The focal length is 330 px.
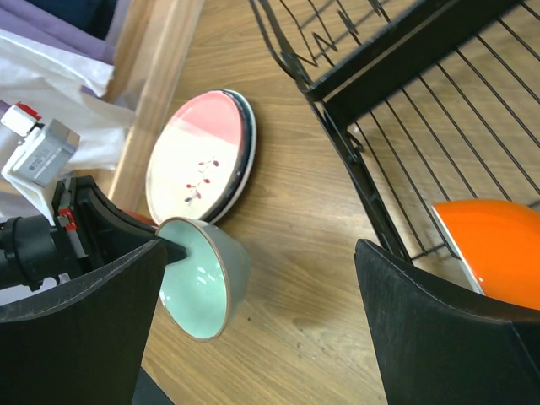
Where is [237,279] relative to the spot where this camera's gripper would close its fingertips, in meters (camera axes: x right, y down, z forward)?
(-0.024, 0.045, 0.136)

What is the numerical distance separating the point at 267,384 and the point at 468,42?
0.40 metres

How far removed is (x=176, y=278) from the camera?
1.127 feet

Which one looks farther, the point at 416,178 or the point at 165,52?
the point at 165,52

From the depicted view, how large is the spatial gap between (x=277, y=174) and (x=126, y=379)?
0.33 metres

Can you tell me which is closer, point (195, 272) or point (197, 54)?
point (195, 272)

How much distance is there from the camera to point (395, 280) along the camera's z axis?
0.10 m

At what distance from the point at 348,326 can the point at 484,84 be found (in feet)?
0.83

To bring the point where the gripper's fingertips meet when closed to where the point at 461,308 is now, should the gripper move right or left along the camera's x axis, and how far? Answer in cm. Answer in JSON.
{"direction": "right", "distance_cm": 4.8}

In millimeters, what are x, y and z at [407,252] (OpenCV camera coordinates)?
(118, 42, 288)

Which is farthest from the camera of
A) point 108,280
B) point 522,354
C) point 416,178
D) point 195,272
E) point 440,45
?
point 195,272

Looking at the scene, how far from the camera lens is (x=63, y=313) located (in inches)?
3.06

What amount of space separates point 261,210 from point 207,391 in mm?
240

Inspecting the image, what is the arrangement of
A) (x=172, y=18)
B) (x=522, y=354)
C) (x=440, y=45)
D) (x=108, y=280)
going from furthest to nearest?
(x=172, y=18)
(x=440, y=45)
(x=108, y=280)
(x=522, y=354)

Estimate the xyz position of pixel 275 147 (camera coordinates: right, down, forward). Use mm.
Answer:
(4, -75, 435)

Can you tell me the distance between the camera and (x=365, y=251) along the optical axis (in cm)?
13.2

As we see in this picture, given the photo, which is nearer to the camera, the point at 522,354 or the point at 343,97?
the point at 522,354

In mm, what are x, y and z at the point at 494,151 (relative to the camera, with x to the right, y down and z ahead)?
(185, -44, 273)

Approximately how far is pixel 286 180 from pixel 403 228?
15.7cm

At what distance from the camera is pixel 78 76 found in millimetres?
391

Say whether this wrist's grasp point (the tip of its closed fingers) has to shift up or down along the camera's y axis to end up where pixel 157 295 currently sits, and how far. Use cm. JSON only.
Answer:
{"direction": "down", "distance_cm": 1.9}

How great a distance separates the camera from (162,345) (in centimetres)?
49.6

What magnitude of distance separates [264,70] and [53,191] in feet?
1.09

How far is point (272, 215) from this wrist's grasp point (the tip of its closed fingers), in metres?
0.27

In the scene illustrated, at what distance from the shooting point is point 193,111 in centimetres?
51.1

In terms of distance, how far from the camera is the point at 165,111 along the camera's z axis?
25.13 inches

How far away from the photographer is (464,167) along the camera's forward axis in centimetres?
28.5
